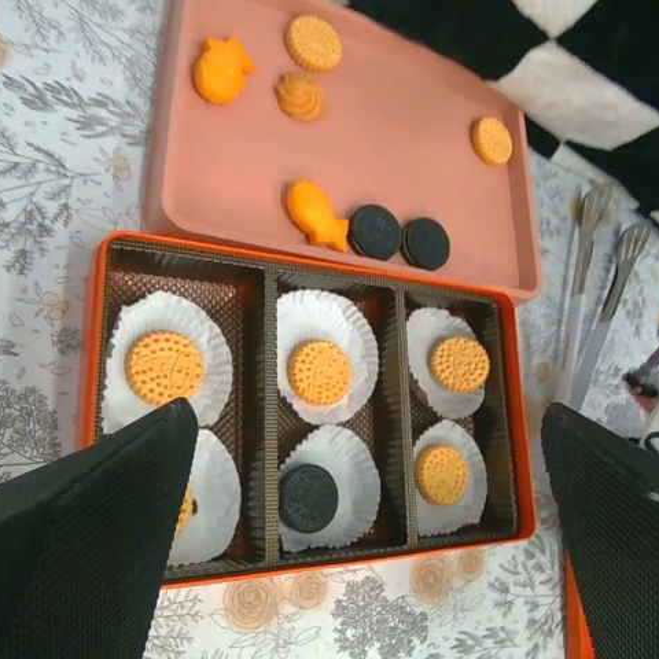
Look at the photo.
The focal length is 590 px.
Query: Is the orange cookie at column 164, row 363's pixel column index in the image lower than the yellow fish-shaped biscuit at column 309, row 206's?
Options: yes | no
Result: yes
Query: In a copy of this image mirrored top-to-bottom, is the orange cookie to the left or right of the yellow fish-shaped biscuit?
Options: left | right
Result: left
Query: Cropping away the lower part of the picture bit by bit, which of the yellow fish-shaped biscuit or the orange cookie is the last to remain?
Options: the orange cookie | the yellow fish-shaped biscuit
Result: the yellow fish-shaped biscuit
Query: If a gradient fades the image to black at its bottom edge, which of the orange cookie or the yellow fish-shaped biscuit would be dimmed more?
Options: the yellow fish-shaped biscuit | the orange cookie
Result: the orange cookie
